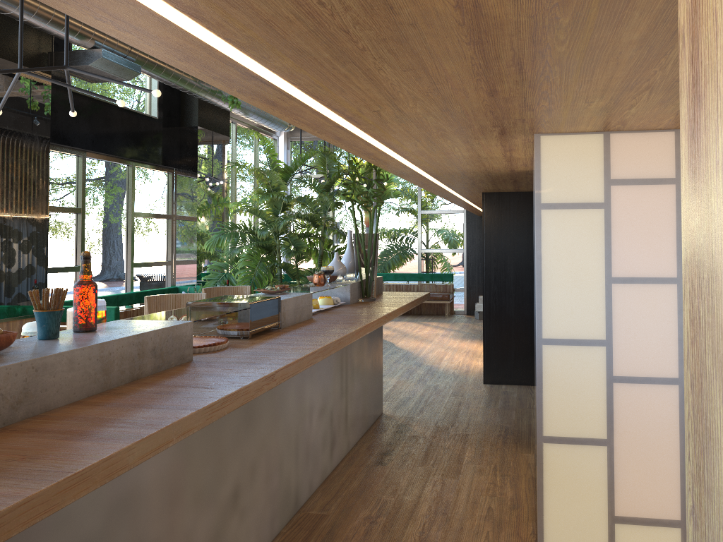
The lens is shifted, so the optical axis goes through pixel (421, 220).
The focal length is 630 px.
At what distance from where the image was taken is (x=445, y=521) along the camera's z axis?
11.0ft

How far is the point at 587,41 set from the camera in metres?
1.64

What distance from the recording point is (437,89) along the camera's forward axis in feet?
7.05

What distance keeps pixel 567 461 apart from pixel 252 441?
149 cm

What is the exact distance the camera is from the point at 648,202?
9.67ft

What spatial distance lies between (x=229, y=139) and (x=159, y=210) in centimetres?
184

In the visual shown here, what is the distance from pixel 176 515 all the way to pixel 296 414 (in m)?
1.20

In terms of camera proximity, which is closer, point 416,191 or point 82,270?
point 82,270

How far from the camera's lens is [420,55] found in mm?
1756

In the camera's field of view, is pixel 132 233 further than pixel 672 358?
Yes

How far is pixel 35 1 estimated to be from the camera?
5536 mm

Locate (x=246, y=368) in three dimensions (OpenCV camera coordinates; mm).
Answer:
(-630, 532, 2267)

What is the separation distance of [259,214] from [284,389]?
6751 mm

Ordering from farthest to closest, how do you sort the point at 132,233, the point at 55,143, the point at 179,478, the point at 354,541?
the point at 132,233, the point at 55,143, the point at 354,541, the point at 179,478

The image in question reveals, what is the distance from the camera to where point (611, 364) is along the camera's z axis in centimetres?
295

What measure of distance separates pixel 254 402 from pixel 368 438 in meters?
2.03

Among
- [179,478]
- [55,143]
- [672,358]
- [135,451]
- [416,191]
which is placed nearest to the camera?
[135,451]

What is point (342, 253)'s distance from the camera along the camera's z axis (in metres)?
10.1

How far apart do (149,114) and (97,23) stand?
814cm

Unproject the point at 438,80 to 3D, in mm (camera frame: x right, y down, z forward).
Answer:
(54, -455, 2035)

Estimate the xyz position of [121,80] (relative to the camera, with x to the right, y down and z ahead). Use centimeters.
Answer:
(-339, -159, 706)

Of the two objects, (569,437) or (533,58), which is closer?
(533,58)

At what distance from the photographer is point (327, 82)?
2047 mm
